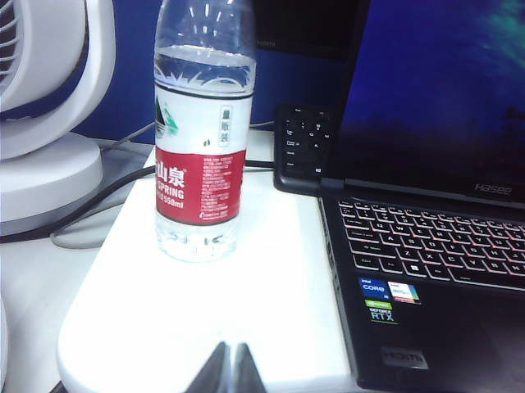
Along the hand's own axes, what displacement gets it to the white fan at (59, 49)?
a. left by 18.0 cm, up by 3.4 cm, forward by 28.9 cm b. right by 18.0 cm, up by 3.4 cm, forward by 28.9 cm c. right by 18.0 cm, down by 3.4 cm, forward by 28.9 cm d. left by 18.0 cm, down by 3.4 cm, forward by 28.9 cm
a
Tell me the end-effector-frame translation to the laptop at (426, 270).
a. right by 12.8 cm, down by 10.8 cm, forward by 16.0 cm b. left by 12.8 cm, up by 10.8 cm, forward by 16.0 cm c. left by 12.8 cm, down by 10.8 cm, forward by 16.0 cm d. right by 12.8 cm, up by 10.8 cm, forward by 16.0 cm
a
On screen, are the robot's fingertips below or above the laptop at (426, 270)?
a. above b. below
b
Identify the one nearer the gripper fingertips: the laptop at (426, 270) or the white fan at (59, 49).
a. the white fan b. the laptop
b
